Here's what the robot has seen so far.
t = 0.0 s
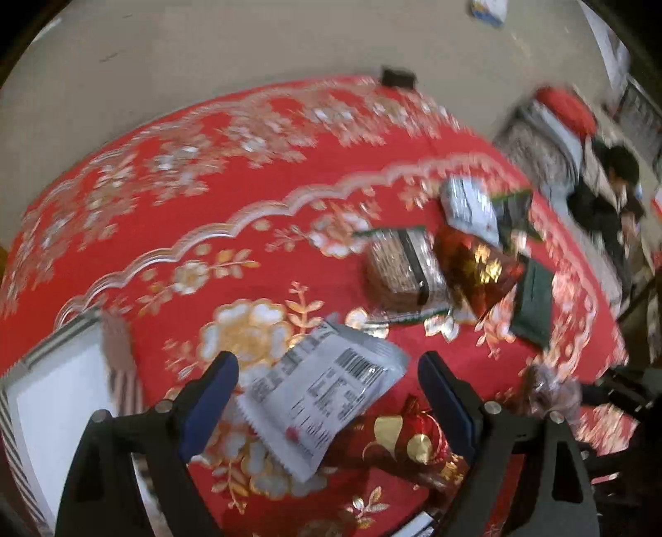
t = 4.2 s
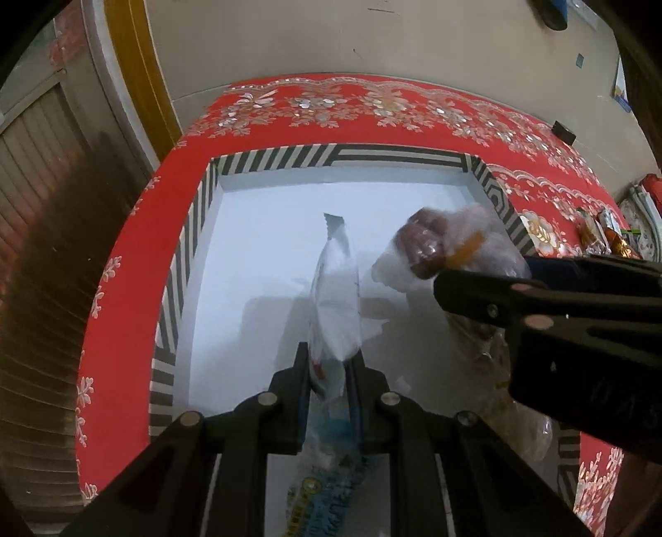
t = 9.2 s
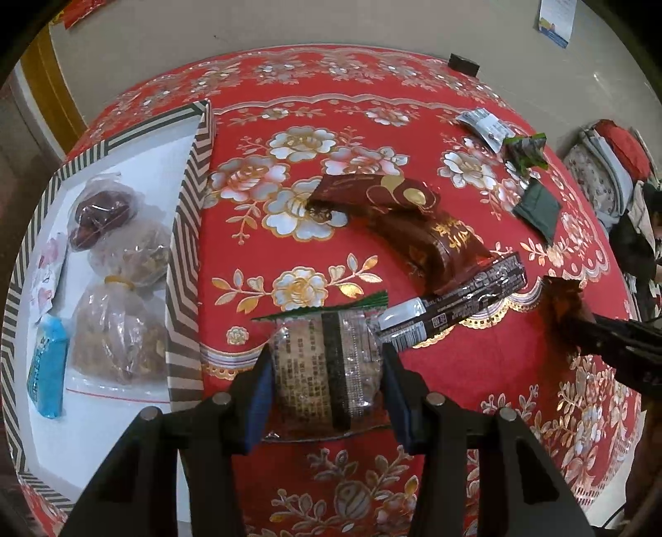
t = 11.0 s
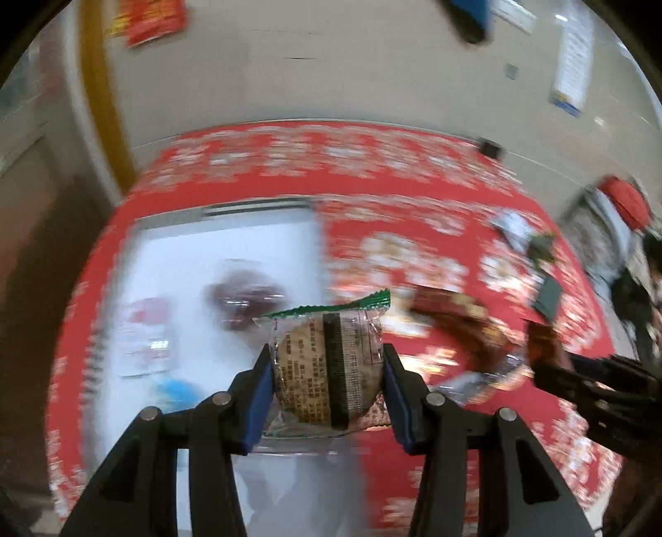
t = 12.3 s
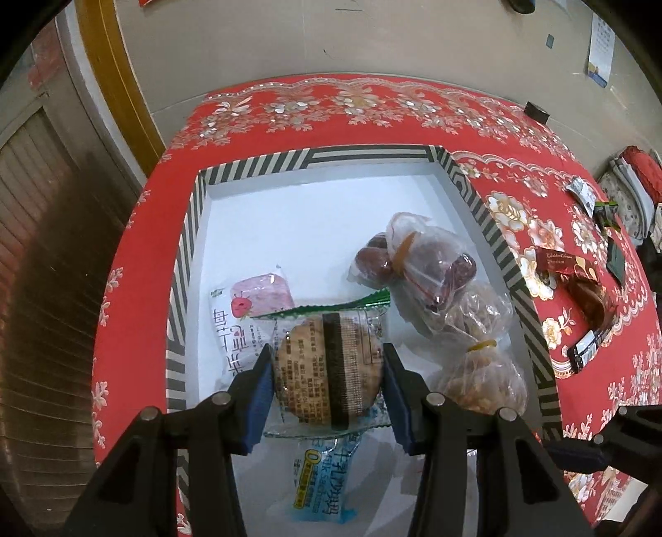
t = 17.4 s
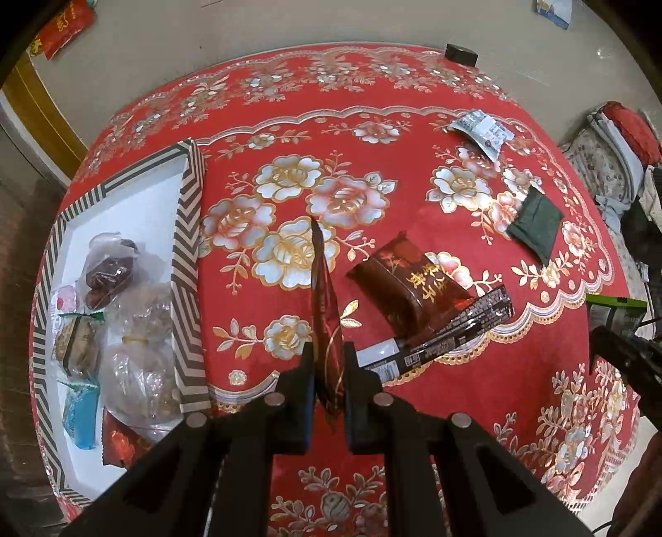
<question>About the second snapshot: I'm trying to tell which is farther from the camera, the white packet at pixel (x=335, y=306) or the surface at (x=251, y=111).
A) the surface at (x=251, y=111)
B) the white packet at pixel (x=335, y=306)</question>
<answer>A) the surface at (x=251, y=111)</answer>
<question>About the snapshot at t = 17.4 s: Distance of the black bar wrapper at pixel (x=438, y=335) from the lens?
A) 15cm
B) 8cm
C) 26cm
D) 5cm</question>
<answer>A) 15cm</answer>
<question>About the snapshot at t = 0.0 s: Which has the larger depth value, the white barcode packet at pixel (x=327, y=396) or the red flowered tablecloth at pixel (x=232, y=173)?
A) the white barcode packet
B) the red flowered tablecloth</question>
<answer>B) the red flowered tablecloth</answer>
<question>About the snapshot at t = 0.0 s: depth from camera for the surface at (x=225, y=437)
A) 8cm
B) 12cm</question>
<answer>B) 12cm</answer>
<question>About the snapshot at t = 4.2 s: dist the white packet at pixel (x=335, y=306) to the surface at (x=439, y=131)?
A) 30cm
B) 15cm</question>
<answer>A) 30cm</answer>
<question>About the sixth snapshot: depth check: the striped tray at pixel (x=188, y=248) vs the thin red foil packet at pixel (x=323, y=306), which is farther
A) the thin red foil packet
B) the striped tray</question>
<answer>B) the striped tray</answer>
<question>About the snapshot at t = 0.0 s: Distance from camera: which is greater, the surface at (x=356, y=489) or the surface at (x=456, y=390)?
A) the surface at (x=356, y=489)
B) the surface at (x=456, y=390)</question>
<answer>A) the surface at (x=356, y=489)</answer>
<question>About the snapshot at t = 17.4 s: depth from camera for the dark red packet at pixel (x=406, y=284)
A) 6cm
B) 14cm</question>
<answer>B) 14cm</answer>
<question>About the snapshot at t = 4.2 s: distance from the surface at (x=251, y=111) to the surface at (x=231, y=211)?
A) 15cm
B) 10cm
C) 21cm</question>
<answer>C) 21cm</answer>
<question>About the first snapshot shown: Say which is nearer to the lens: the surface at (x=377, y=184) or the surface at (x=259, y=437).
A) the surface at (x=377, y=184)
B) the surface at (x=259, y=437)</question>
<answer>B) the surface at (x=259, y=437)</answer>
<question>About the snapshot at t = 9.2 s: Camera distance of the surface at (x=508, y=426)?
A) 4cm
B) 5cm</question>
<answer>B) 5cm</answer>
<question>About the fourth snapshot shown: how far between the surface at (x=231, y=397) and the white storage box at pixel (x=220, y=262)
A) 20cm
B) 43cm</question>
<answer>A) 20cm</answer>
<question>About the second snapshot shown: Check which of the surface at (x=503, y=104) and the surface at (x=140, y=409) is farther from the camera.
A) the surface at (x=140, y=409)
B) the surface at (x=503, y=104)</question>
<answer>B) the surface at (x=503, y=104)</answer>
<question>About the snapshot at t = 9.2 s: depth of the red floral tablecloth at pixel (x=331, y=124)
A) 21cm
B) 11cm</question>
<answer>A) 21cm</answer>
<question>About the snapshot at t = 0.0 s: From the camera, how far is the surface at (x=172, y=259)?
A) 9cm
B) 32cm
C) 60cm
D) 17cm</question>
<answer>D) 17cm</answer>
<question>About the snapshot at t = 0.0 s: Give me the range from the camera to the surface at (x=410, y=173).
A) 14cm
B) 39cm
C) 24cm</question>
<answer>C) 24cm</answer>
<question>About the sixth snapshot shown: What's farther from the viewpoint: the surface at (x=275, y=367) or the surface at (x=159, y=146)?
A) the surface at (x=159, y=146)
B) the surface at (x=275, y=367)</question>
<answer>A) the surface at (x=159, y=146)</answer>
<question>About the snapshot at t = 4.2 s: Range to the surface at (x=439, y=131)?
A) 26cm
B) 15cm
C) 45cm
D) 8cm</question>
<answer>A) 26cm</answer>
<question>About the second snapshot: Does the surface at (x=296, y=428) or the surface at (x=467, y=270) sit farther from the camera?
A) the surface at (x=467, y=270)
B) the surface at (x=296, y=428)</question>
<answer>A) the surface at (x=467, y=270)</answer>
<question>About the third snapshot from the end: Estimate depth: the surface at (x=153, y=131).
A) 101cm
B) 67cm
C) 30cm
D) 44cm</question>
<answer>D) 44cm</answer>
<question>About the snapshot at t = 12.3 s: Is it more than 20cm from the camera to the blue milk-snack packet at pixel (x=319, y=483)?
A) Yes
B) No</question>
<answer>B) No</answer>
